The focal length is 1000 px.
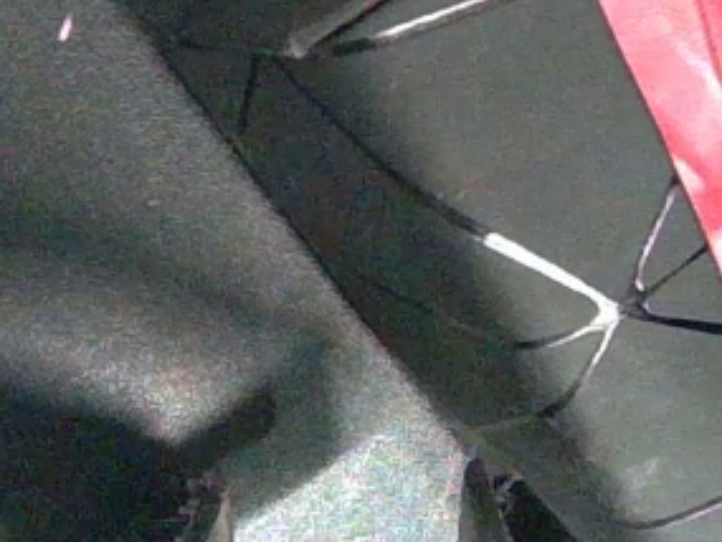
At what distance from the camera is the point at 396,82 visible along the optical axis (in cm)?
6.6

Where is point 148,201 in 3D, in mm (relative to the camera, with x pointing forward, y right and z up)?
(86, -19, 6)

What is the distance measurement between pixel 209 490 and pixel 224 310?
1.6 centimetres

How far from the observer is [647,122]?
75 mm

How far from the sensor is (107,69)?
0.266ft

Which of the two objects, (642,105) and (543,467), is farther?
(543,467)

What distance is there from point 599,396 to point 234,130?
3.8 centimetres

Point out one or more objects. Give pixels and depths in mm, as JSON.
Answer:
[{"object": "case", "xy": [548, 229], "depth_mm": 76}]

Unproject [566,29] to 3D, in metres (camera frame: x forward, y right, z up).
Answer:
(0.069, 0.014, 0.017)

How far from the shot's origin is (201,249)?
0.09 m

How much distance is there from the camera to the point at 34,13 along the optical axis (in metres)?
0.08

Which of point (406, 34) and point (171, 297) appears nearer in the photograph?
point (406, 34)

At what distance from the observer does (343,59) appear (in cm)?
6.4

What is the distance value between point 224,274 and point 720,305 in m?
0.04

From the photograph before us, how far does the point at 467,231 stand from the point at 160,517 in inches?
1.34

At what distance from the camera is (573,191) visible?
0.247ft

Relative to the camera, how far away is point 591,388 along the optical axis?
0.08 meters
